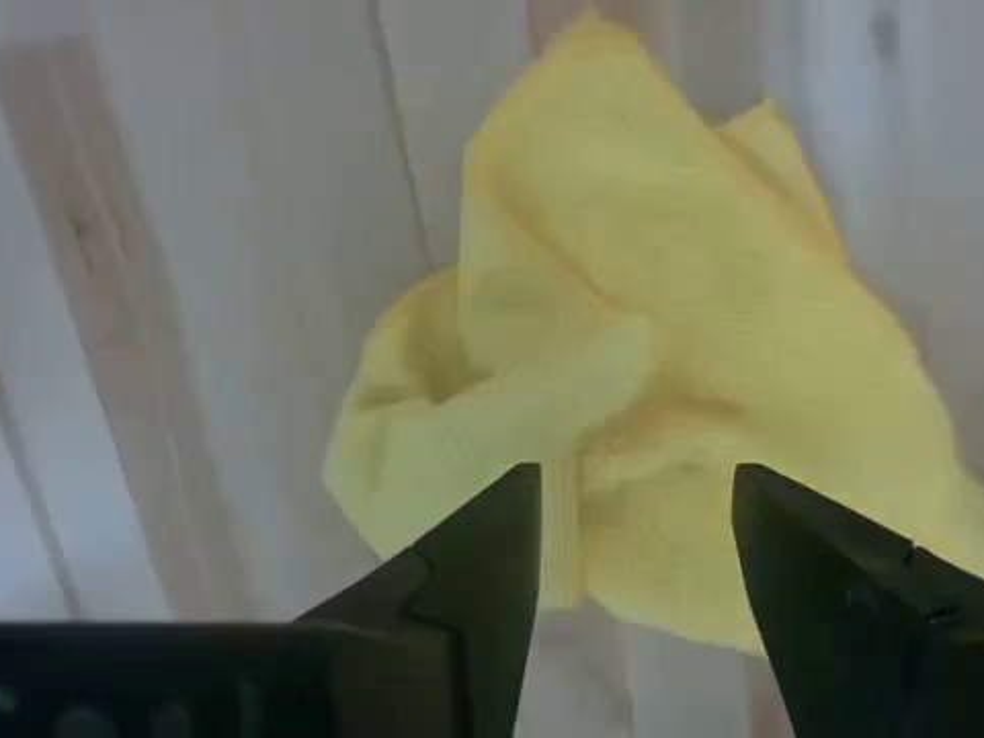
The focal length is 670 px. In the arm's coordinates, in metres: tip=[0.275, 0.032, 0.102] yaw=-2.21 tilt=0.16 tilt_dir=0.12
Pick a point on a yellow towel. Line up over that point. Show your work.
Yellow towel: at (695, 349)
Going straight down, the gripper lands at: (644, 370)
Offset right in the picture ≈ 0.015 m
Offset up in the picture ≈ 0.003 m
Picture right, in the arm's axes = (cos(yaw), sin(yaw)) = (cos(-2.21), sin(-2.21)) = (-0.597, -0.803)
Picture up, in the arm's axes = (-sin(yaw), cos(yaw)) = (0.803, -0.597)
Move = offset right × picture right + offset up × picture up = 0.015 × (-0.597, -0.803) + 0.003 × (0.803, -0.597) = (-0.007, -0.014) m
Goal = tip + move = (0.275, 0.032) + (-0.007, -0.014) = (0.268, 0.018) m
Distance to move = √((-0.007)² + (-0.014)²) = 0.016 m
Lined up before the move (within 0.02 m)? 0.016 < 0.02, so yes
